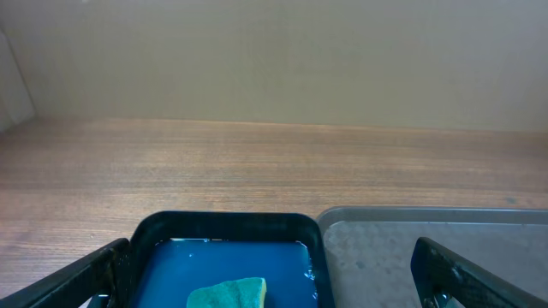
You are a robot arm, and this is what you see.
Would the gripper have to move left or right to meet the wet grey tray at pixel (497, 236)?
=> right
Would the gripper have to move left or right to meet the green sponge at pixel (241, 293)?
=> left
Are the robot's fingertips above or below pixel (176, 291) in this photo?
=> above
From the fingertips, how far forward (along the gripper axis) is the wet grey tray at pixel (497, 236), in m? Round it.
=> 0.19
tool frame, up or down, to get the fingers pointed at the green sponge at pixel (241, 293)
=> down
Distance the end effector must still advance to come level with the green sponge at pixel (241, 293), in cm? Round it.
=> 8
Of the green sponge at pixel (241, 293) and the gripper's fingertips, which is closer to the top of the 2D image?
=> the gripper's fingertips
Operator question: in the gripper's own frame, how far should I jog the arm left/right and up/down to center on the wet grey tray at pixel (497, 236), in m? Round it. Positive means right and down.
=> 0.27, 0.17
